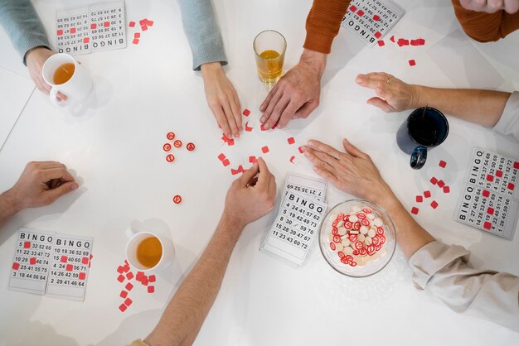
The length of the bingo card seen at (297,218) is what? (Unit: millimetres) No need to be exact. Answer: 170
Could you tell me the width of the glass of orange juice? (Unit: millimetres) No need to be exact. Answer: 62
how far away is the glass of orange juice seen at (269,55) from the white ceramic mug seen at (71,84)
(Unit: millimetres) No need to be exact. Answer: 427
